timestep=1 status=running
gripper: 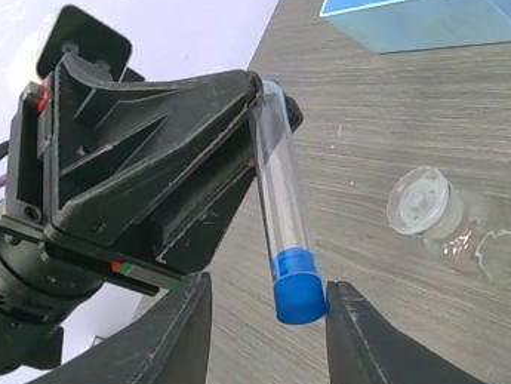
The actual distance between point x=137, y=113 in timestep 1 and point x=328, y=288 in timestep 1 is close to 11.0cm.
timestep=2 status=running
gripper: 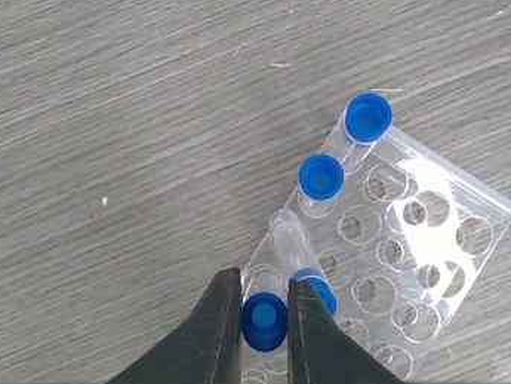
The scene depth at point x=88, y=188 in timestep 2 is 25.3cm.
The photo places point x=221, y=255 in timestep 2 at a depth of 24.8cm.
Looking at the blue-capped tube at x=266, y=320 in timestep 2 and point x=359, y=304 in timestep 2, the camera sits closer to the blue-capped tube at x=266, y=320 in timestep 2.
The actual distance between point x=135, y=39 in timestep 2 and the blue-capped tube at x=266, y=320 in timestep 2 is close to 16.9cm.
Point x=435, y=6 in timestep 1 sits 41.1cm from the camera.
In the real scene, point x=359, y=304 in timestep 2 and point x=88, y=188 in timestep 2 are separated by 12.6cm, point to point.
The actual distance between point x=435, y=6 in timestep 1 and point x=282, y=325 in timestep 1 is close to 27.7cm.
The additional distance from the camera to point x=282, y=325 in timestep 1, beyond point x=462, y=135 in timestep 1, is 7.3cm.
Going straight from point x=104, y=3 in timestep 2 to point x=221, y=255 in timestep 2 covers 12.2cm.
